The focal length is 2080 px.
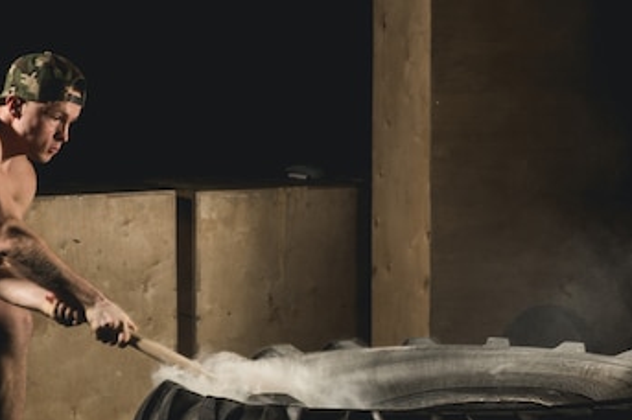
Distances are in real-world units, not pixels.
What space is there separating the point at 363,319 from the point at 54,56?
1.91 meters

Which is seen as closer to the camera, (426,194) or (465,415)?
(465,415)

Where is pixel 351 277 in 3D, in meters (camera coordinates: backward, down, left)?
(-7.29, 0.24, -0.12)

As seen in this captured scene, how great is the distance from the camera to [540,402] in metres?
5.26

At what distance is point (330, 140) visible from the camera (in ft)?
28.1

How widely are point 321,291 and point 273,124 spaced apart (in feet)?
4.70

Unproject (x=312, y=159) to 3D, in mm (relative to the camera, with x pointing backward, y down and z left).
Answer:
(-8505, -207, 15)

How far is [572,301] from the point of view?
6.71m

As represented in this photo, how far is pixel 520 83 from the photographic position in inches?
260

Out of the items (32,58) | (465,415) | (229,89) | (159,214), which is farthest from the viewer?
(229,89)

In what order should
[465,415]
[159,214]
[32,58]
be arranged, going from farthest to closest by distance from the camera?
[159,214] > [32,58] > [465,415]

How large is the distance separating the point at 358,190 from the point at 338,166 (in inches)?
25.0

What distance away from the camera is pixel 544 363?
538cm

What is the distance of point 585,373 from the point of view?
530cm

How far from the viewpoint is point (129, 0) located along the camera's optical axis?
26.9 feet

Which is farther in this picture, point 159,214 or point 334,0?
point 334,0

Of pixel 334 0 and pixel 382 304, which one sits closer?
pixel 382 304

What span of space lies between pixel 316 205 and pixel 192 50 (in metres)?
1.42

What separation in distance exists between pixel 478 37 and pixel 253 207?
1044 millimetres

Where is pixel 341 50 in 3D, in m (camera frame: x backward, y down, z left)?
(-8.51, -0.65, -0.10)

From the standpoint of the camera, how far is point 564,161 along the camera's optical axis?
262 inches

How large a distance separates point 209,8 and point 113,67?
469mm

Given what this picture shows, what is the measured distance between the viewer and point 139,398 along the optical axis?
703 centimetres
